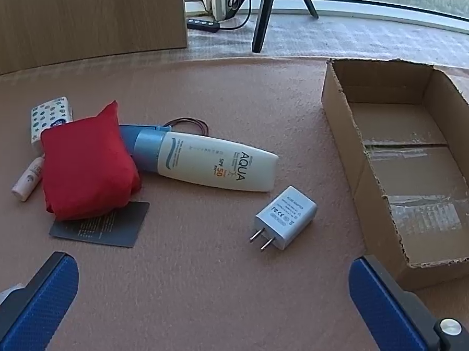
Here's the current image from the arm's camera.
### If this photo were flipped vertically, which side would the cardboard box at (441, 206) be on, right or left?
right

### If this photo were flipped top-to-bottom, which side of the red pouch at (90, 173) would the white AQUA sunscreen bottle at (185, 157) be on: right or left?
right

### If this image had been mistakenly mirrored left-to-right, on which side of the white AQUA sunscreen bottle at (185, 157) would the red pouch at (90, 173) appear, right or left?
right

